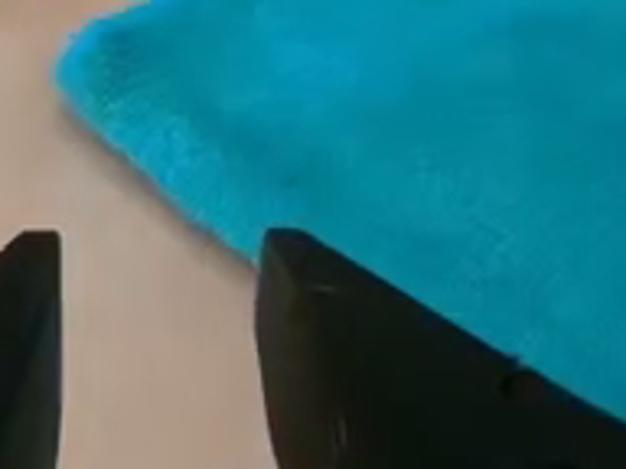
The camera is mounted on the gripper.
camera depth of point (76, 421) (centimetres):
26.3
camera depth of point (4, 333) (centimetres):
8.0
line length point (154, 151) to point (458, 70) (centimetres):
9.3
